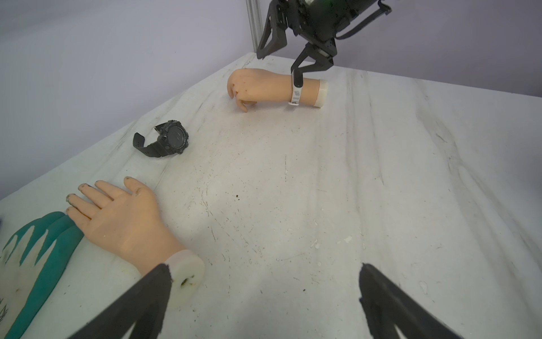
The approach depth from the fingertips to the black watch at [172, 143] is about 25.8 cm.
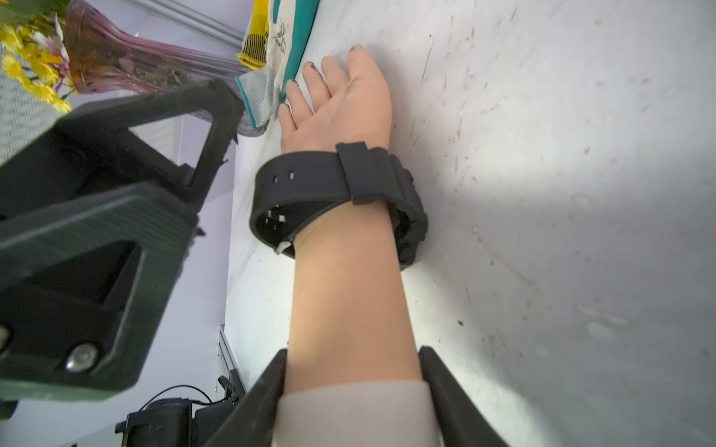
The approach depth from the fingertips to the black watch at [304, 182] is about 2.9 cm.
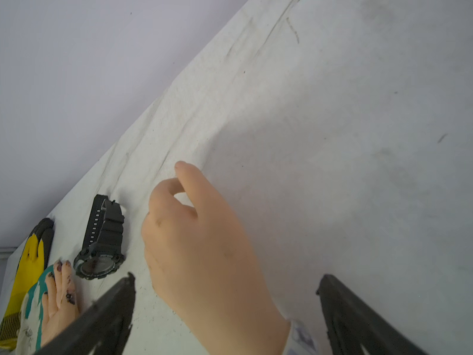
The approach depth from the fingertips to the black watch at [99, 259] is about 11.4 cm.
